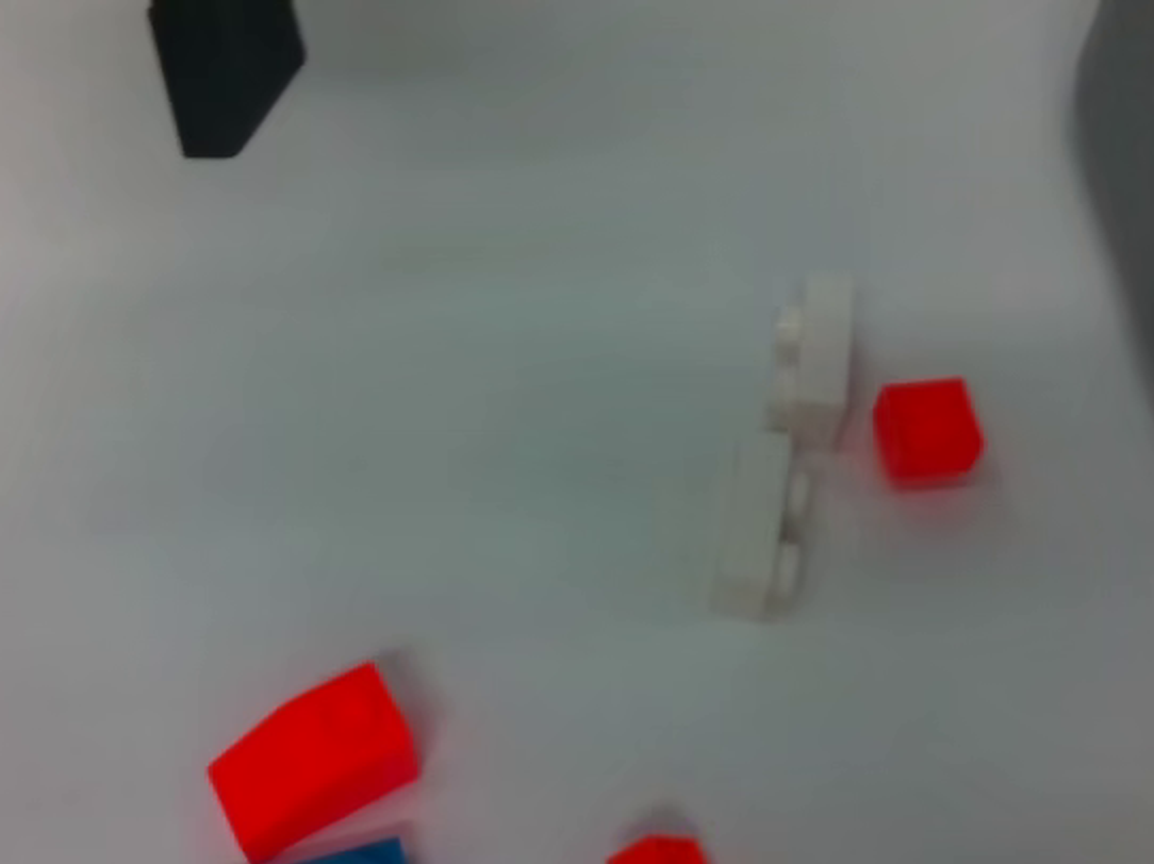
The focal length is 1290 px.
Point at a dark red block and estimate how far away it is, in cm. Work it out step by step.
Position in the image: (929, 437)
Edge pixels: (922, 382), (935, 483)
Size in pixels = √((935 − 922)² + (483 − 382)²) = 102 px
Physical size ≈ 1.9 cm
Distance = focal length × physical size ÷ size in pixels = 1290 × 1.9 ÷ 102 = 24.0 cm
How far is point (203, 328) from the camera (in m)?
0.266
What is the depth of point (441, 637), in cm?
22.9
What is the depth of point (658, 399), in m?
0.255
